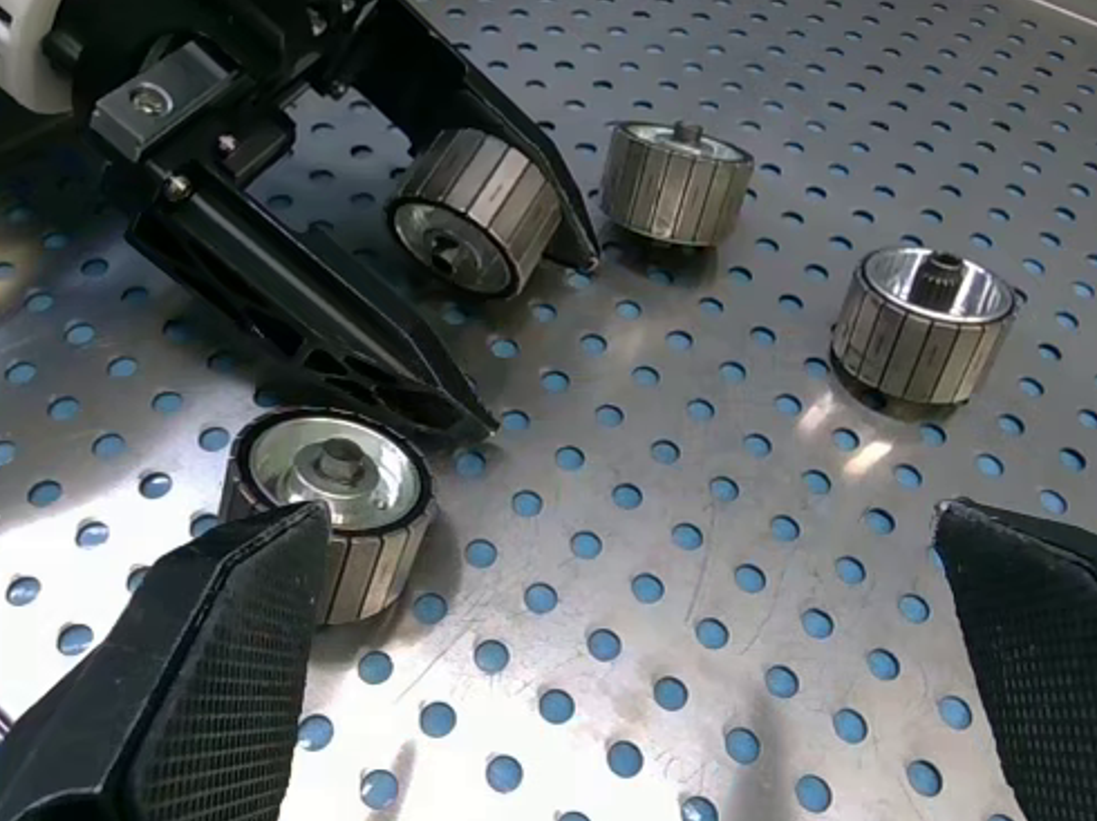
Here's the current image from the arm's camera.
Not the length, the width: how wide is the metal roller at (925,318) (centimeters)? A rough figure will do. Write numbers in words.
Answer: Four centimetres
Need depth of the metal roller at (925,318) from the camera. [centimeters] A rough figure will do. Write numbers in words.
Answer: Nineteen centimetres
